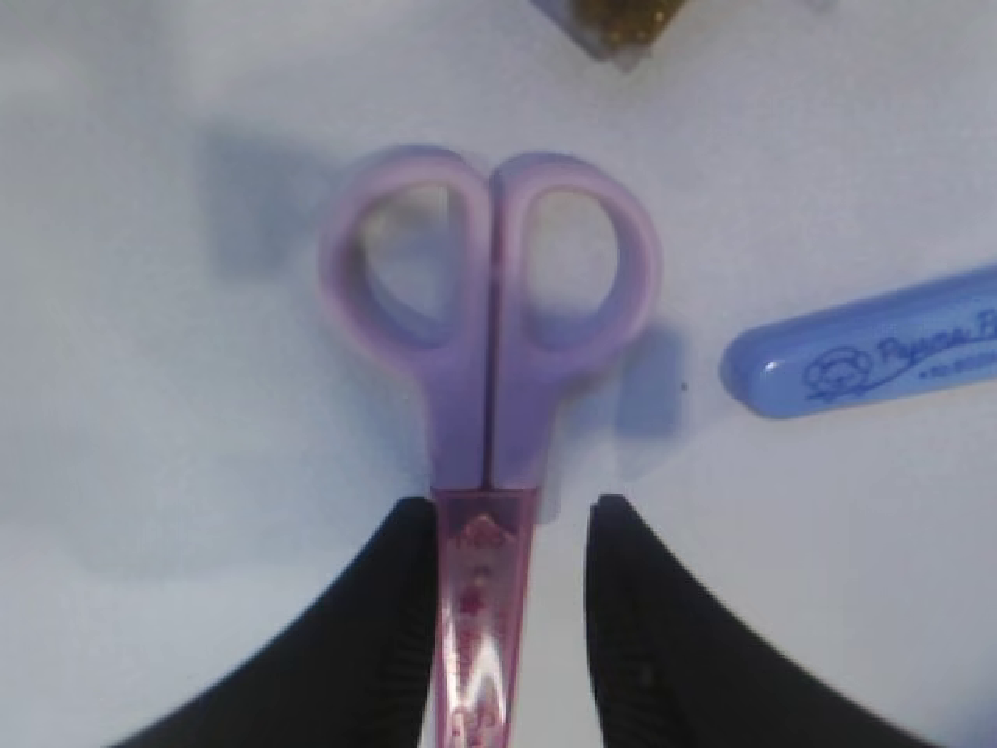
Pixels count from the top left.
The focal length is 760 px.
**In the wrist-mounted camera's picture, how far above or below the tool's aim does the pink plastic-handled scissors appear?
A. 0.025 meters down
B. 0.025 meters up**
B

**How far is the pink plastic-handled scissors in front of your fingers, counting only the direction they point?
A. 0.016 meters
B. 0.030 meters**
A

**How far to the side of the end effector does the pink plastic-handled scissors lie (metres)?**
0.004 meters left.

